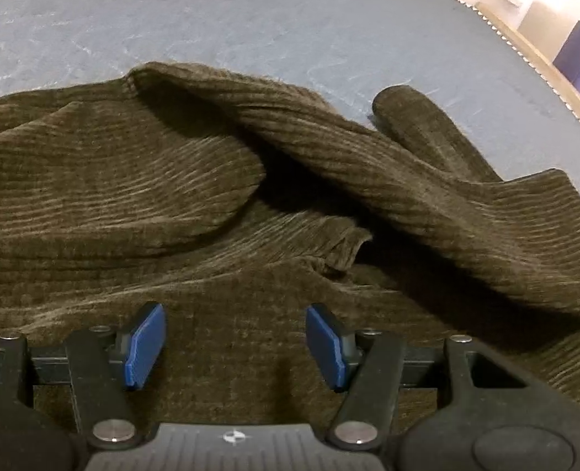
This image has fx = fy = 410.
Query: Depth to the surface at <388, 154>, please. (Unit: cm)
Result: Roughly 26.6 centimetres
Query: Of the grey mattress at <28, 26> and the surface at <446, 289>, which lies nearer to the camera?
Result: The surface at <446, 289>
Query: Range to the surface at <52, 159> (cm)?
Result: Roughly 22.5 centimetres
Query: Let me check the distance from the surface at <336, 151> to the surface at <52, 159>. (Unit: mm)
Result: Roughly 178 millimetres
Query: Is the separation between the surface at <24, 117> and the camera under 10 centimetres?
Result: No
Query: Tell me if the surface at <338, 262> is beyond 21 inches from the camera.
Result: No
